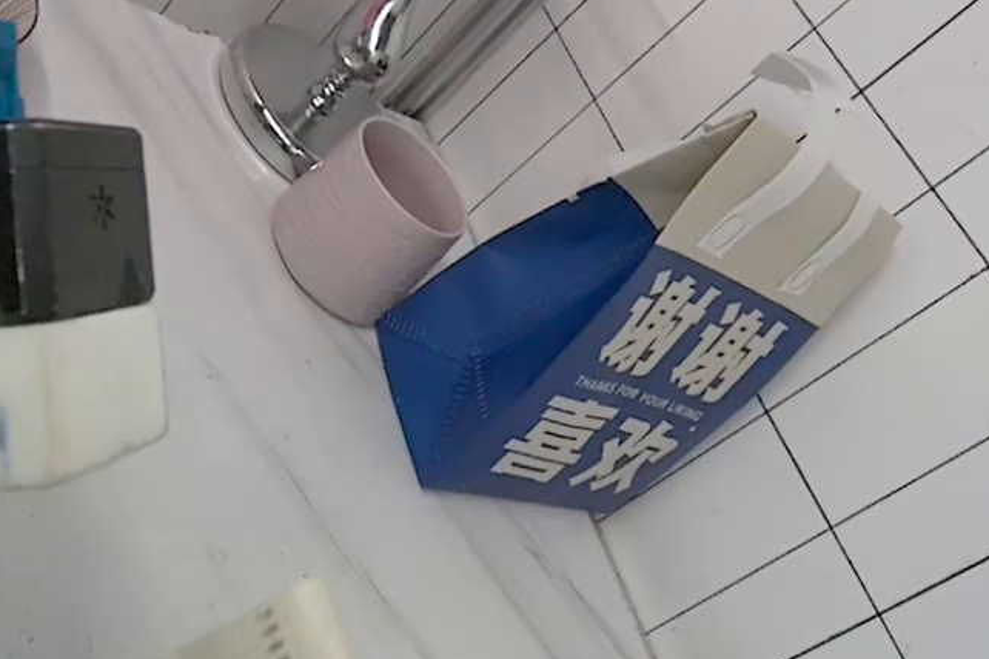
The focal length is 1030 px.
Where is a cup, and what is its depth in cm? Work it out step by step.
Position in the image: (373, 217)
Endpoints: (299, 285), (439, 158)
Size in the image = sqrt((439 - 299)^2 + (285 - 158)^2) = 189 px
True size: about 12.4 cm
Distance from the camera = focal length * true size / size in the image = 1030 * 12.4 / 189 = 67.6 cm
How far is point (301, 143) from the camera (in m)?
0.721
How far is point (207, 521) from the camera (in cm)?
49.3
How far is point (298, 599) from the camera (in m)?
0.110
